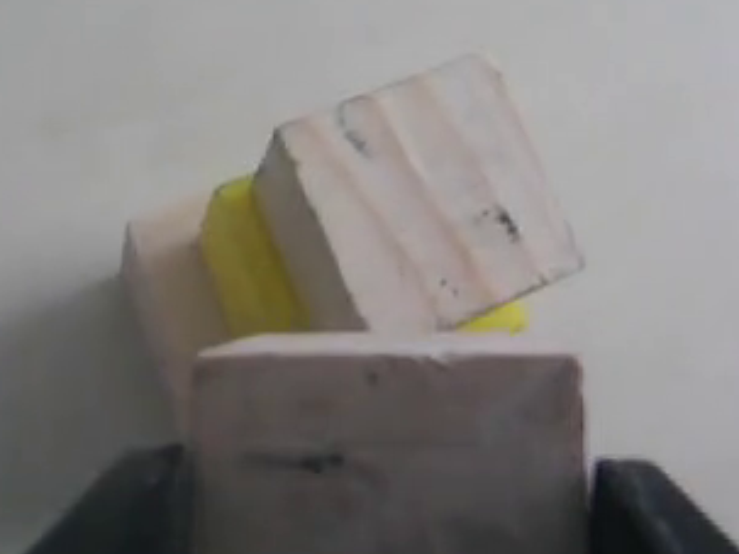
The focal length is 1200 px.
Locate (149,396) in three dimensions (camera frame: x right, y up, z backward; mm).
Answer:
(-73, -40, -405)

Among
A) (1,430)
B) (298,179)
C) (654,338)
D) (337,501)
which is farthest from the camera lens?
(654,338)

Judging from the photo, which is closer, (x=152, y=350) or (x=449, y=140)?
(x=449, y=140)

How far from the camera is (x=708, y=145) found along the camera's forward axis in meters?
0.469

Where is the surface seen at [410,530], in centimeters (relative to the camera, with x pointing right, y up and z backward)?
(0.3, -2.1, -9.9)

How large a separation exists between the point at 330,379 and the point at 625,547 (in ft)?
0.104

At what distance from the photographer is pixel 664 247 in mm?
457

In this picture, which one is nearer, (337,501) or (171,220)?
(337,501)

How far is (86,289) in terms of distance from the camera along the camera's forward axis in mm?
406

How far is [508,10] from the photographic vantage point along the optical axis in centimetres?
45.9

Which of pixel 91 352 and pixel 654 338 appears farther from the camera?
pixel 654 338

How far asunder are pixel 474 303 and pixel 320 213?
0.035 metres

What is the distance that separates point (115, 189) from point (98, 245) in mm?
20

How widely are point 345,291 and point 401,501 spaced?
131 mm

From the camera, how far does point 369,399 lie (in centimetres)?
11.7

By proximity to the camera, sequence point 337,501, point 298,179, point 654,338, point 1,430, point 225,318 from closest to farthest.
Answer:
1. point 337,501
2. point 298,179
3. point 225,318
4. point 1,430
5. point 654,338

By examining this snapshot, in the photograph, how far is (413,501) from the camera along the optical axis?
10.4cm

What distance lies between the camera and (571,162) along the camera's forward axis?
1.489 ft

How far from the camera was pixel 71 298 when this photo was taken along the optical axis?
0.405 meters

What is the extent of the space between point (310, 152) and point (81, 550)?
0.143 meters

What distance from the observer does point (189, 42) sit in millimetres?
429

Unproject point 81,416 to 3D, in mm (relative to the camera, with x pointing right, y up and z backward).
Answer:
(-94, -45, -399)

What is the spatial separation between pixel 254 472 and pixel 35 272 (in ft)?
0.992
